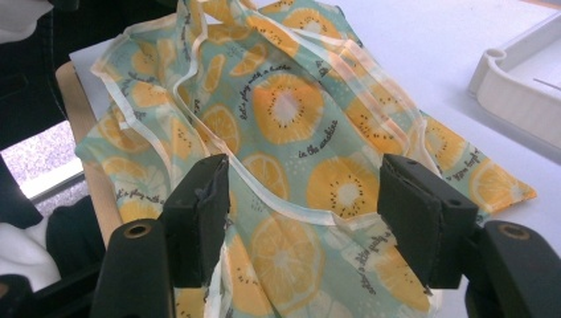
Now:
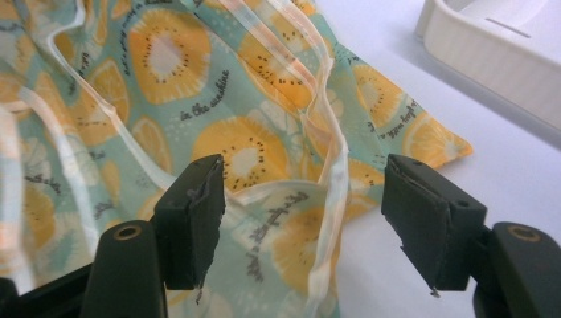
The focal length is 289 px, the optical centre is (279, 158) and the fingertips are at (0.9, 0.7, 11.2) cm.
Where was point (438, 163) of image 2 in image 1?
[505, 204]
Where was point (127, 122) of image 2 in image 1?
[237, 155]
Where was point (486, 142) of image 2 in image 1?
[549, 188]
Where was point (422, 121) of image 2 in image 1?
[486, 166]
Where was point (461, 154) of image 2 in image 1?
[526, 197]
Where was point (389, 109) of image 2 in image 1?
[453, 155]
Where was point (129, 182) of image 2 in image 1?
[245, 206]
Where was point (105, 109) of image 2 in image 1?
[216, 143]
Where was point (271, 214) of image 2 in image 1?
[373, 241]
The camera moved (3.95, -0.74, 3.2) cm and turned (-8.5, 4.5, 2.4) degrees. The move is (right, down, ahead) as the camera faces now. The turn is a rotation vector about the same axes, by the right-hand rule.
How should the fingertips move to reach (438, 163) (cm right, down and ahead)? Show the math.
Match in image 1: (505, 204)
Lens distortion: small, but the point shifts too little to triangulate reliably
Estimated depth ~ 15.9 cm
Right of the camera = (x - centre x) * depth / focal length = (438 - 279) * 15.9 / 289 = 8.7 cm
Down from the camera = (y - centre y) * depth / focal length = (163 - 158) * 15.9 / 289 = 0.3 cm
Offset = (right, down, depth) - fingertips = (8.7, 0.3, 15.9) - (0.9, 0.7, 11.2) = (7.8, -0.4, 4.7) cm
If I closed now, would that point be between the fingertips? no
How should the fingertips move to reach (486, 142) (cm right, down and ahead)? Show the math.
Match in image 1: (549, 188)
Lens distortion: small, but the point shifts too little to triangulate reliably
Estimated depth ~ 17.8 cm
Right of the camera ~ 12.9 cm
Down from the camera ~ -1.0 cm
Offset = (right, down, depth) - fingertips = (12.9, -1.0, 17.8) - (0.9, 0.7, 11.2) = (12.0, -1.7, 6.6) cm
If I closed now, would that point be between the fingertips? no
